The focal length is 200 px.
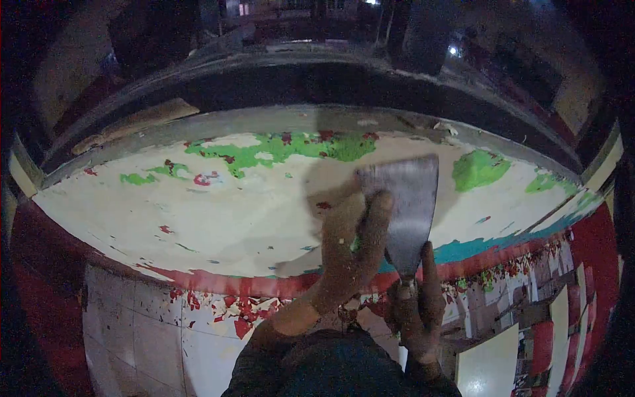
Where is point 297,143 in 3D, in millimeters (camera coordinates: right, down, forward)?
(-14, -45, 138)

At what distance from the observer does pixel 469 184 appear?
0.628 ft

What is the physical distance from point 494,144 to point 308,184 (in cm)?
20.5

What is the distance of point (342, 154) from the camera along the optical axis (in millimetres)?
150

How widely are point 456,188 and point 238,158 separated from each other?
22.7cm

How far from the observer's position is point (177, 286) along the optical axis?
120.1 cm

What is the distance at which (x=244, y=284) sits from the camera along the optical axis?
1.259m

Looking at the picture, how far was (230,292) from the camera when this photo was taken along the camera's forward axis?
121.8cm

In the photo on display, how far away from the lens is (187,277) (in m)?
1.212

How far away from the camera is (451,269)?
132.6 centimetres

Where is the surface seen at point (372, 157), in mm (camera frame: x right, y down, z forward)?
(42, -39, 152)

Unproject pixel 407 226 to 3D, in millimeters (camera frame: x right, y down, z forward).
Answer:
(82, 18, 174)

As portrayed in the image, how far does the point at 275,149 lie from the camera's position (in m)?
0.143

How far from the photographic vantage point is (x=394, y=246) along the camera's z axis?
0.183 metres
